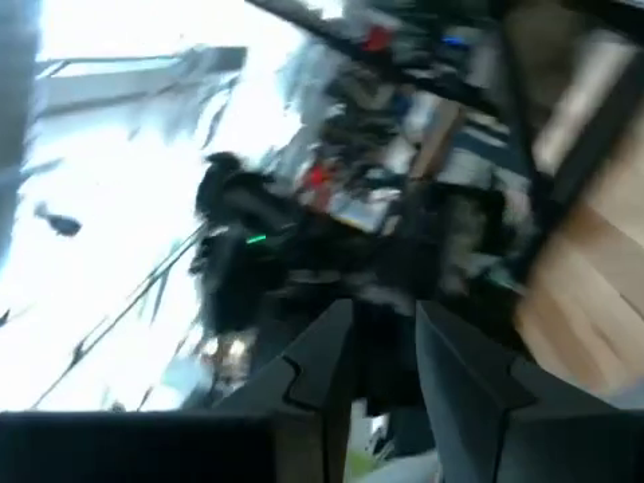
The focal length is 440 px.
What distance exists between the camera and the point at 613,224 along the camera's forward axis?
395 millimetres

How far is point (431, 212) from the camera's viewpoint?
202 mm

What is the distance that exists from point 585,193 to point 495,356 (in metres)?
0.467

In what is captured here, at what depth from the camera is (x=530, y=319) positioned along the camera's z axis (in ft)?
1.542

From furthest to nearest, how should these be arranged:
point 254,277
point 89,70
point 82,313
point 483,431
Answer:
point 82,313, point 89,70, point 254,277, point 483,431

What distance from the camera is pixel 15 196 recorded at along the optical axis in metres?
2.305

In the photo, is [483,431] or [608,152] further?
[608,152]

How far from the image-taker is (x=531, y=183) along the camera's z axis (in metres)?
0.480

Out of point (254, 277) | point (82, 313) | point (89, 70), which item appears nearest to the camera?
point (254, 277)

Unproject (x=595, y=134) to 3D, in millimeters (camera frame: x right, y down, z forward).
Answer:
(297, -116, 448)

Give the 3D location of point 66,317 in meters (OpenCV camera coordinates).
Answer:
(-1.818, 0.542, 3.214)

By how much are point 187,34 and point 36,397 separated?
2.638 m

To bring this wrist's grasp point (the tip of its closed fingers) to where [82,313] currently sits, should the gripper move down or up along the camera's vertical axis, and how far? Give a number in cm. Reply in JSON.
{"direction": "down", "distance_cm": 51.0}

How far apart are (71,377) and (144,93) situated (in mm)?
2059

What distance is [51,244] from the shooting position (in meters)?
3.007

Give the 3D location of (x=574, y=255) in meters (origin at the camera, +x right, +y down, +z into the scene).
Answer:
(0.266, 0.015, 0.436)

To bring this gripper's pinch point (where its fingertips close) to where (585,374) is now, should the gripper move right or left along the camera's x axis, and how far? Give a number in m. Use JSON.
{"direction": "right", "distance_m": 0.216}

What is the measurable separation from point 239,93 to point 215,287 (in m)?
3.663

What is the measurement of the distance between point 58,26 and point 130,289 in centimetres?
195.4

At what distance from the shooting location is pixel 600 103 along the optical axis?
1.487 feet

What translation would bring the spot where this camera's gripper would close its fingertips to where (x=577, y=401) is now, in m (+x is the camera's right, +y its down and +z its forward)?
(0.017, 0.002, -0.052)

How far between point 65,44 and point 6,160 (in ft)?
2.437

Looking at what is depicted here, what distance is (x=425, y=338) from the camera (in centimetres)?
9.7

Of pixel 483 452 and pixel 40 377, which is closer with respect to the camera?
pixel 483 452

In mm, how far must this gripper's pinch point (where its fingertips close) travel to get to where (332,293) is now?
113

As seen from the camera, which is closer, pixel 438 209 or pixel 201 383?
pixel 438 209

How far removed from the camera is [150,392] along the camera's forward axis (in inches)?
149.14
